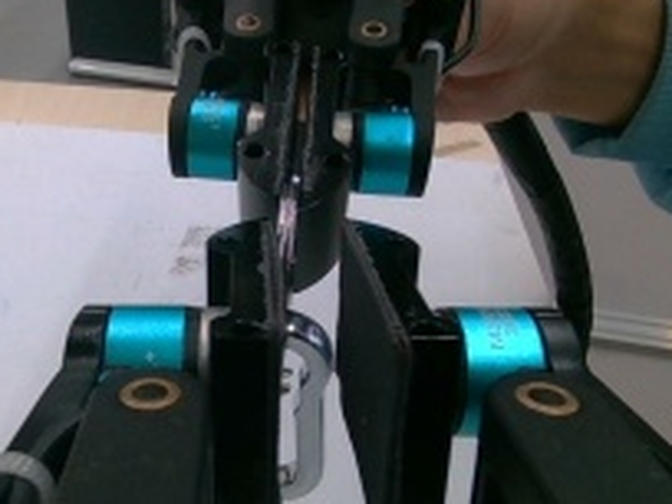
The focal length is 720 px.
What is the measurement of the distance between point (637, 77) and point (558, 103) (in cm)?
2.6

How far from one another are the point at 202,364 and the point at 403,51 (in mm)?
105

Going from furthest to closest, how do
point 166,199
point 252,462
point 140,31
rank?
point 140,31 → point 166,199 → point 252,462

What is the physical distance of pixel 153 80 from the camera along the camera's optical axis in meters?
2.12

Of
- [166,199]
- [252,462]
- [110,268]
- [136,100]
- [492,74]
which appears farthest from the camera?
[136,100]

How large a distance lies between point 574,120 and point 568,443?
0.24m

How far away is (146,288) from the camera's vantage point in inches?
15.58

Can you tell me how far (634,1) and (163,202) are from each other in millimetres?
308

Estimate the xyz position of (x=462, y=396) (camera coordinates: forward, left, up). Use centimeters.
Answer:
(8.0, -1.3, -1.6)

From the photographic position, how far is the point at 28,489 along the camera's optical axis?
58 millimetres

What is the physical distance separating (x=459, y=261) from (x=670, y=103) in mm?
209

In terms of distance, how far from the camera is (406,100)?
0.497ft

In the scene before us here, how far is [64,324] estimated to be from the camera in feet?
1.20

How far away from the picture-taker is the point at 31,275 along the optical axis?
391 mm

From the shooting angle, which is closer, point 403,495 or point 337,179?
point 403,495

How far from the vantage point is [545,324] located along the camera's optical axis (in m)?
0.08

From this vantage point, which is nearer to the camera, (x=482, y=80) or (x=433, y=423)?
(x=433, y=423)

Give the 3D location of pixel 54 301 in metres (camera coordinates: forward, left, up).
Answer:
(0.377, 0.156, -0.027)

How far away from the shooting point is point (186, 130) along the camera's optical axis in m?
0.15

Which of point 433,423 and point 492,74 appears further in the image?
point 492,74

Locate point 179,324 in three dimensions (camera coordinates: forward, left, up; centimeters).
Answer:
(8.2, 1.8, -0.8)

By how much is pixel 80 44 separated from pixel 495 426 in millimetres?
2356

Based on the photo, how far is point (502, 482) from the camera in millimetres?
67
